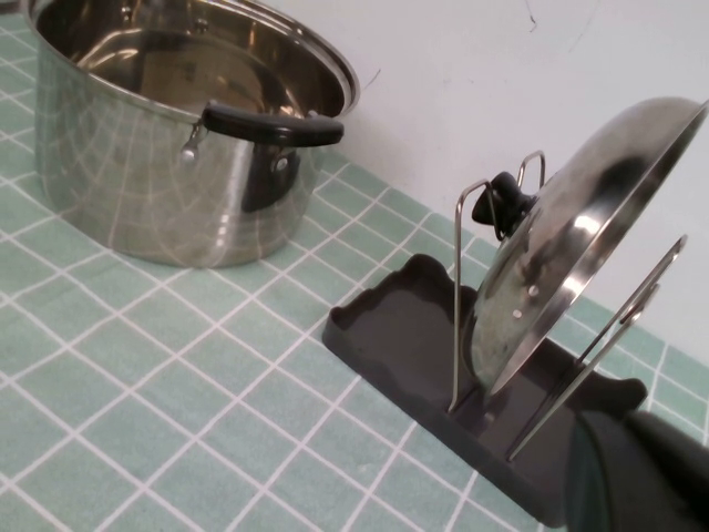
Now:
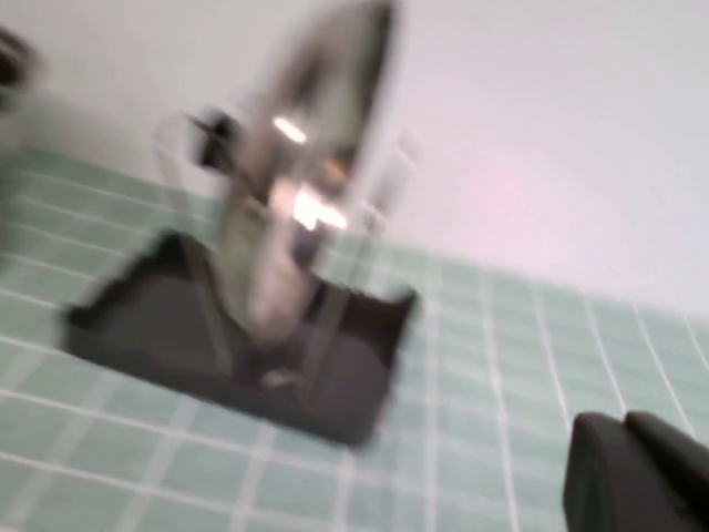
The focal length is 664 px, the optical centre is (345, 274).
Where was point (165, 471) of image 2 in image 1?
[379, 479]
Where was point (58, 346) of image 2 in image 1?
[313, 334]
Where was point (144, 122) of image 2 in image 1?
[427, 148]
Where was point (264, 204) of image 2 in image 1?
[533, 280]
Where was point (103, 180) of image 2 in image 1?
[377, 189]
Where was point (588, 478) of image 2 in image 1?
on the gripper
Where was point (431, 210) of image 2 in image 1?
[685, 303]
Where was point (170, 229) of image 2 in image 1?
[423, 252]
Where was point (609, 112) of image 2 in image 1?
out of view
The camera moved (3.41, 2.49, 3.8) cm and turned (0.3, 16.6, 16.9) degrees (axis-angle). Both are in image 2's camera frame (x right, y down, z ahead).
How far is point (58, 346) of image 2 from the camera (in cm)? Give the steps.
Same point in image 1: (313, 334)
Lens distortion: small
With the camera's turn undone = (313, 334) rotated by (-0.3, -16.6, -16.9) degrees = (136, 377)
Parallax in x = 136 − 58 = 78 px
Pixels from centre = 136 − 345 = -209 px
Depth = (focal length × move right − pixels from centre × move ahead) ÷ parallax = (664 × 3.41 − (-209) × 3.8) ÷ 78 = (2264.24 − (-794.2)) ÷ 78 = 3058.44 ÷ 78 = 39.2 cm
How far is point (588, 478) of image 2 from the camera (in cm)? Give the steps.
Same point in image 1: it moves with the camera, so can't triangulate
Depth ≈ 10.4 cm
